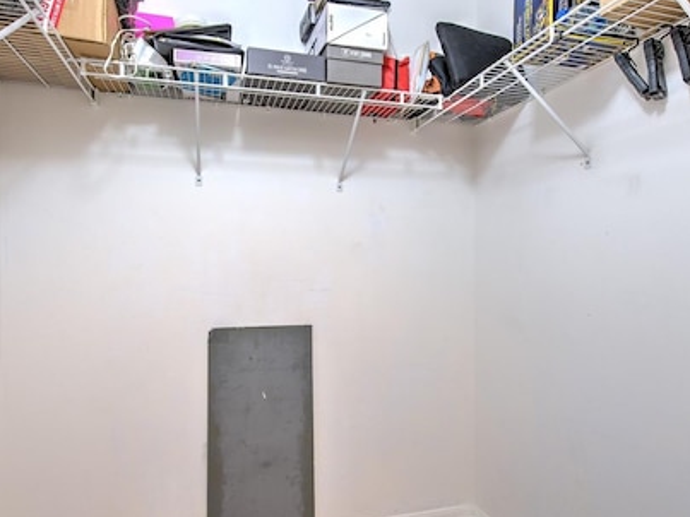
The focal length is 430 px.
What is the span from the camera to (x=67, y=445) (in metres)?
1.62

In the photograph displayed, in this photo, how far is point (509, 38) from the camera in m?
1.87

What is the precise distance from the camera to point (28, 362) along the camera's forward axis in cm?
159

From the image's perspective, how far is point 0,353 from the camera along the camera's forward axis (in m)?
1.56

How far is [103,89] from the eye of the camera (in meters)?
1.64

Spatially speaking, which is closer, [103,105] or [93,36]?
[93,36]

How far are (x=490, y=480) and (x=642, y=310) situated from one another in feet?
3.69

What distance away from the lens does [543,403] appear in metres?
1.71

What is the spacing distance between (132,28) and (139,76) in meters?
0.21

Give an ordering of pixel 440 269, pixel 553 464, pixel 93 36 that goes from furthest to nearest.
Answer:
pixel 440 269 → pixel 553 464 → pixel 93 36

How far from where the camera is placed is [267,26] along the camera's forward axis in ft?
6.10

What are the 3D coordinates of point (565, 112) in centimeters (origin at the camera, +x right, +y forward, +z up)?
(80, 163, 53)

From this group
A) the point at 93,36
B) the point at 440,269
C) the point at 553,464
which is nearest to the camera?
the point at 93,36

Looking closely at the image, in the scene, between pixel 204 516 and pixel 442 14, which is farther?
pixel 442 14

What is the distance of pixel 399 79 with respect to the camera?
65.6 inches

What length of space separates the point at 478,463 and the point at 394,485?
0.43m

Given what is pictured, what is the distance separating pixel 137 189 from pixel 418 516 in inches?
76.4

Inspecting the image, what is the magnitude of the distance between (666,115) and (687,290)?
0.50 metres

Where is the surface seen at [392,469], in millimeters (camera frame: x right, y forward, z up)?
(221, 2010, -999)

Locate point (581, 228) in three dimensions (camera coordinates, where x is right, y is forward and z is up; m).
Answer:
(0.83, 1.56, 0.10)

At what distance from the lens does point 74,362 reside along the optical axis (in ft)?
5.36

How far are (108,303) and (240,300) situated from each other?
20.3 inches
